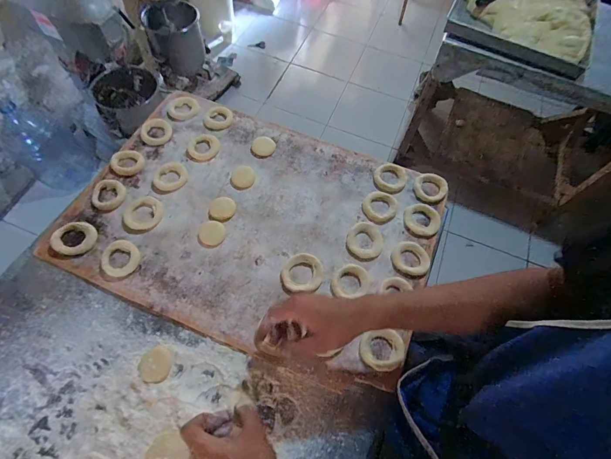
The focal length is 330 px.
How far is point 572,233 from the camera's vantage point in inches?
62.91

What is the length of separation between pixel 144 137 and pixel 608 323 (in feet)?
2.385

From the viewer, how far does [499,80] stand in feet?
4.021

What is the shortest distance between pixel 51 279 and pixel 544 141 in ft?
7.055

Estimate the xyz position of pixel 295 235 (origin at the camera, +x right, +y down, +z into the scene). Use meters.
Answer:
(-0.017, 0.010, 0.578)

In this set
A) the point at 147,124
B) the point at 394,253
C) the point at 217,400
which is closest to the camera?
the point at 217,400

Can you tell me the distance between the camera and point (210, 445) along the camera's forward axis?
14.00 inches

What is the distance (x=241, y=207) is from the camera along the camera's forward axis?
601 millimetres

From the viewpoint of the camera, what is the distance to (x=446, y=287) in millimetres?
421

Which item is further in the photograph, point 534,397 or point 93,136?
point 93,136

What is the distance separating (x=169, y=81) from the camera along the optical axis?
6.097 ft

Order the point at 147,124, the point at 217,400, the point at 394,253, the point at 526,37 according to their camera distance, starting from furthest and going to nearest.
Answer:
the point at 526,37
the point at 147,124
the point at 394,253
the point at 217,400

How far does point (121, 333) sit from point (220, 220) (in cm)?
23.2

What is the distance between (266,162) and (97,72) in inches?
53.87

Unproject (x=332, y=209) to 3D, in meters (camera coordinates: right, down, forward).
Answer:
(0.050, -0.036, 0.602)

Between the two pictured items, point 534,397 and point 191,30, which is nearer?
point 534,397

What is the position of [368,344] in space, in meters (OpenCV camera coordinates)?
(0.095, 0.175, 0.504)

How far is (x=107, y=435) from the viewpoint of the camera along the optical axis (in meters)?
0.428

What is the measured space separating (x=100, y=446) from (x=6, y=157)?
1.623 m

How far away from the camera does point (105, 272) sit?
52.8cm

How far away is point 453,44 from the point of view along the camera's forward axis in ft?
3.978

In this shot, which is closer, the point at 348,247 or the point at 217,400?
the point at 217,400

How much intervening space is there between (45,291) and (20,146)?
1.399m
